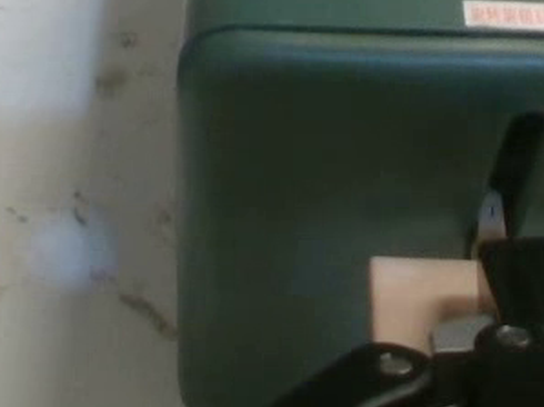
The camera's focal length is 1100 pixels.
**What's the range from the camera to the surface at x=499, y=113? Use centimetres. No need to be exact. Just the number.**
19

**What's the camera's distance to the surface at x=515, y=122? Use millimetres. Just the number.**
200

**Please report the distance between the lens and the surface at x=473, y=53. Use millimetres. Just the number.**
187

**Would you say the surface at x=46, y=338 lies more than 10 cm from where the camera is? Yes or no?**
Yes.

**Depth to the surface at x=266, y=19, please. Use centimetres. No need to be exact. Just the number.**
19

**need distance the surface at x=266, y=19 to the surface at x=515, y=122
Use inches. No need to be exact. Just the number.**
2

